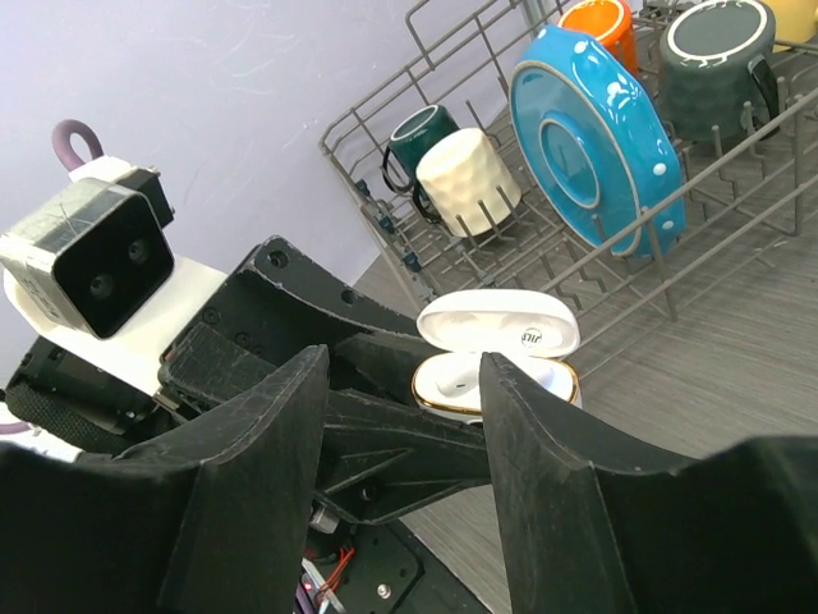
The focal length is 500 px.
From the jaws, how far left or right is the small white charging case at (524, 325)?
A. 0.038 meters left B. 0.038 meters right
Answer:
B.
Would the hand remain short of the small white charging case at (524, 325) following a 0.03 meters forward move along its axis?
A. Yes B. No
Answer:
B.
